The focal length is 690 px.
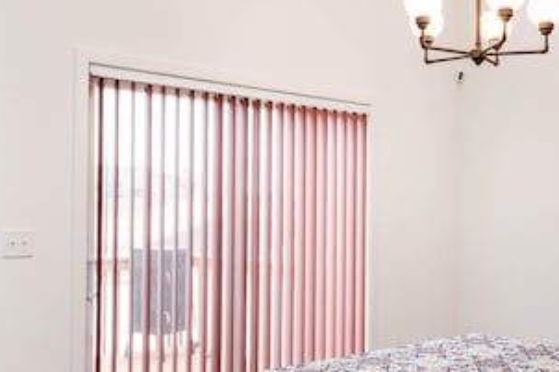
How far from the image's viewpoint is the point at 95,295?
3.25 meters

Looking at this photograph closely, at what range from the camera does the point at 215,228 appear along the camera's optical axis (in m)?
3.61

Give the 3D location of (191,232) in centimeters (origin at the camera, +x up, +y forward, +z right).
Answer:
(-24, 352, -44)

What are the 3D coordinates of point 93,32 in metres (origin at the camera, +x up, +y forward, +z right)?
(0.68, 3.26, -0.83)

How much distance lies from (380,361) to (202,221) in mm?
1395

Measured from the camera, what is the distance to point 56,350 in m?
3.11

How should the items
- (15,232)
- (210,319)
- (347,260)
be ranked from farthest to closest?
(347,260) > (210,319) > (15,232)

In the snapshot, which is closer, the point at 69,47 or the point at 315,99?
the point at 69,47

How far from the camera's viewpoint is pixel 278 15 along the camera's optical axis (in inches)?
156

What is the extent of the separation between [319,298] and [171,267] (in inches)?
41.2

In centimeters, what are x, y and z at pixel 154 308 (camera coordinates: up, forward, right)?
(-60, 338, -60)

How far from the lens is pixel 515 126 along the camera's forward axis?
460 centimetres

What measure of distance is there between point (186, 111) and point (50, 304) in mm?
1135

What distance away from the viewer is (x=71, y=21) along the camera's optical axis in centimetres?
321

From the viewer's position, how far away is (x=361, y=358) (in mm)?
2533

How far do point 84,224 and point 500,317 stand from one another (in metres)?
2.86

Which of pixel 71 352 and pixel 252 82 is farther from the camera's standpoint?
pixel 252 82

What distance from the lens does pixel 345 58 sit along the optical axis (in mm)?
4275

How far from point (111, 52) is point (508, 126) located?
268 cm

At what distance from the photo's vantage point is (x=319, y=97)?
4.11 m

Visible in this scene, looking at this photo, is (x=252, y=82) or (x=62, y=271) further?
(x=252, y=82)

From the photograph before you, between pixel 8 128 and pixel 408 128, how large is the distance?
2.56 meters

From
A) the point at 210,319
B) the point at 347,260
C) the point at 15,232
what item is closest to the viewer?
the point at 15,232
